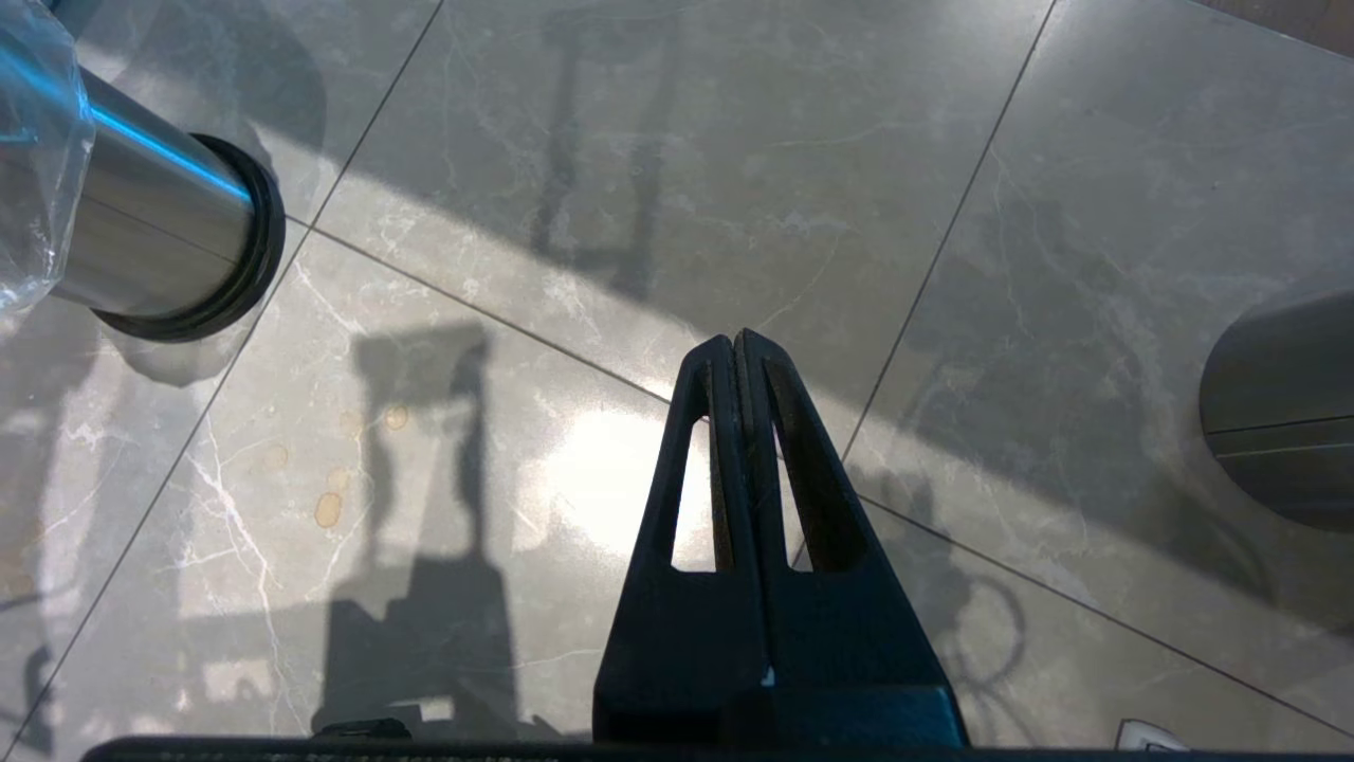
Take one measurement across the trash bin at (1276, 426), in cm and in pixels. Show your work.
Physical size ≈ 18.6 cm
Endpoints: (1276, 300), (1276, 510)
Size in the image = 510 − 300 = 210 px
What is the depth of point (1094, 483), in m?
0.609
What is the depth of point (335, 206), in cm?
70.1
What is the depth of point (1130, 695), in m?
0.584
